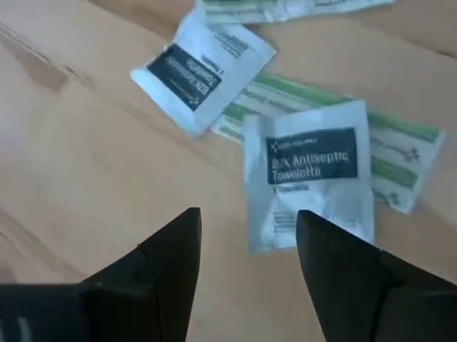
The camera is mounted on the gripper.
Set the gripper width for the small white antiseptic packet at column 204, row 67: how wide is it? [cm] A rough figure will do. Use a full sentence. The breadth of the small white antiseptic packet at column 204, row 67 is about 6 centimetres.
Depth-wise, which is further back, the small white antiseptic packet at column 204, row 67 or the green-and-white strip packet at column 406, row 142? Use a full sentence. Ranking the small white antiseptic packet at column 204, row 67 and the green-and-white strip packet at column 406, row 142 by depth, the farther comes out as the small white antiseptic packet.
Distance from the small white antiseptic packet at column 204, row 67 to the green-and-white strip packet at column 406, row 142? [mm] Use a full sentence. The 3D distance between the green-and-white strip packet at column 406, row 142 and the small white antiseptic packet at column 204, row 67 comes to 95 millimetres.
